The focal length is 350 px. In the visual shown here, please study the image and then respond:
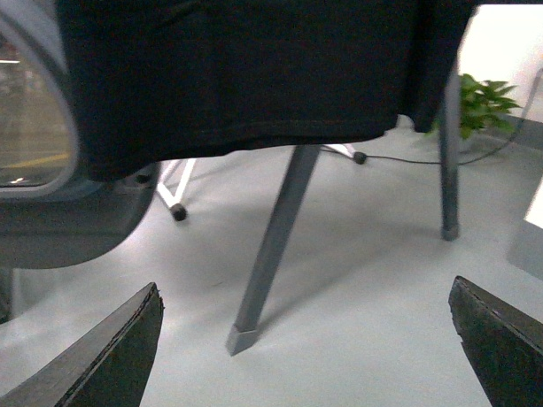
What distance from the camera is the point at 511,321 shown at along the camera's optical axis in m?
0.08

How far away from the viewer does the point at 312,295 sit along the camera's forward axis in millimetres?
805

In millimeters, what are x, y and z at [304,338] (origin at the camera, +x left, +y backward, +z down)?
(-67, -716, 276)

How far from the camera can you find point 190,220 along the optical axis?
1.06 meters

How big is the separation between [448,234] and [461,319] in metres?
0.97

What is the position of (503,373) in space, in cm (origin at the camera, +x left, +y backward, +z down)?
(-5.3, -8.0, 3.9)

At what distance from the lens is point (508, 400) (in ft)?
0.26

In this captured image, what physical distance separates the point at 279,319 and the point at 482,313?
2.312ft

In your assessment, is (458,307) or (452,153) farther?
(452,153)

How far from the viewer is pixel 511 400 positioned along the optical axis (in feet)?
0.26

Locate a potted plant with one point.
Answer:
[485, 103]

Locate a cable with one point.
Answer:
(426,162)

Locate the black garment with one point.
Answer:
(250, 64)

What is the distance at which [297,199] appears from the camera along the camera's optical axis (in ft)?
1.74

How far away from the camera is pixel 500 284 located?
814mm

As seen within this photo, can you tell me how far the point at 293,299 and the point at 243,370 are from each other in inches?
7.69

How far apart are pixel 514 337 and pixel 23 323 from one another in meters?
0.95

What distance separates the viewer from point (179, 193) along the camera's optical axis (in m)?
1.10

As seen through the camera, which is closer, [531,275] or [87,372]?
[87,372]

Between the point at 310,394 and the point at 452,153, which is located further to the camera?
the point at 452,153
